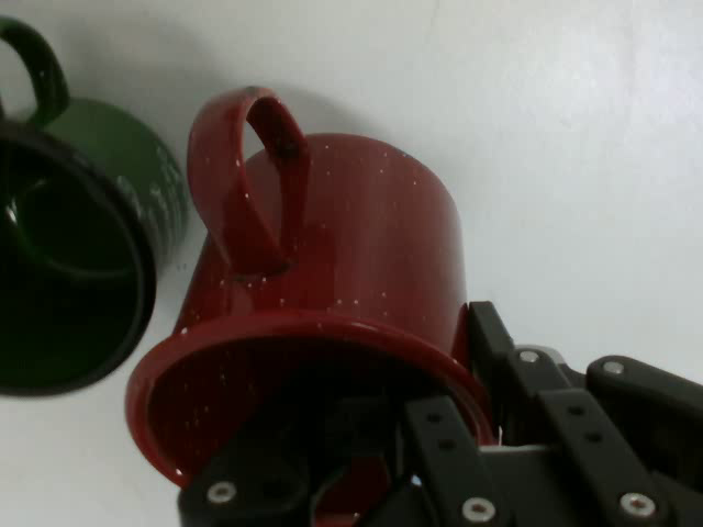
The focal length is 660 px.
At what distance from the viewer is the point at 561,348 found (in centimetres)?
30.8

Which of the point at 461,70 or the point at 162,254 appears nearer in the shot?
the point at 162,254

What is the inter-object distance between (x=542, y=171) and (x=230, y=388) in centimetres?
15.4

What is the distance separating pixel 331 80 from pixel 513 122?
74 millimetres

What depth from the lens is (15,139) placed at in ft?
0.598

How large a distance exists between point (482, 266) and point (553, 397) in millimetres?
169

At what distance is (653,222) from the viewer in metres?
0.282

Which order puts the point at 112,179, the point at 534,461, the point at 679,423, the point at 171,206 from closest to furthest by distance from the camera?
the point at 534,461 → the point at 679,423 → the point at 112,179 → the point at 171,206

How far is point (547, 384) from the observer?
0.134m

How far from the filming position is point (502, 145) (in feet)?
0.875

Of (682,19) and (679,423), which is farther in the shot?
(682,19)

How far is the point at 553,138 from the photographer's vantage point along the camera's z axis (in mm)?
266

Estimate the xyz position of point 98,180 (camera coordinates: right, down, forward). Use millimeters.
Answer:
(-70, -23, 184)

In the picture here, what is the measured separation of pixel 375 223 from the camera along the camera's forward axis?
168 mm

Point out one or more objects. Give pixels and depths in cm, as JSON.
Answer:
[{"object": "speckled red enamel mug", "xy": [331, 286], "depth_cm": 14.3}]

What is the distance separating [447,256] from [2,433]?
25.7 centimetres

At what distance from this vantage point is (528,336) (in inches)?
11.98

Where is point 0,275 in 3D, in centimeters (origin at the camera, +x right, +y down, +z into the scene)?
(-13.4, 0.5, 25.6)
